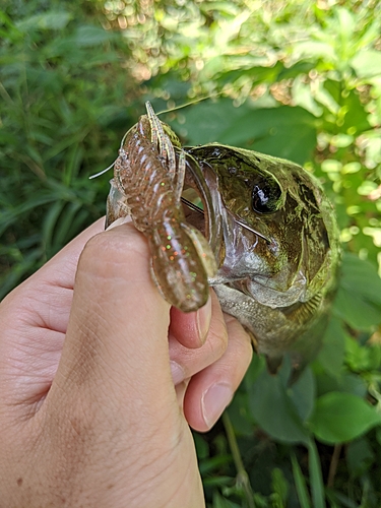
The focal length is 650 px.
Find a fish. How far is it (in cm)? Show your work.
Location: (258, 243)
Opposite edges: (152, 113), (319, 346)
Span in the image = √((319 − 152)² + (346 − 113)²) = 287 px
True span ≈ 10.8 cm
Depth = focal length × true span ÷ span in the image = 650 × 10.8 ÷ 287 = 24.5 cm
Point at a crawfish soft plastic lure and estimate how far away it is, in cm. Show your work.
Location: (162, 210)
Opposite edges: (135, 125), (192, 310)
Span in the image = √((192 − 135)² + (310 − 125)²) = 194 px
True span ≈ 6.1 cm
Depth = focal length × true span ÷ span in the image = 650 × 6.1 ÷ 194 = 20.4 cm
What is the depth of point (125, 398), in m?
0.23
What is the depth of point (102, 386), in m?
0.22
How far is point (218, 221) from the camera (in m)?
0.22
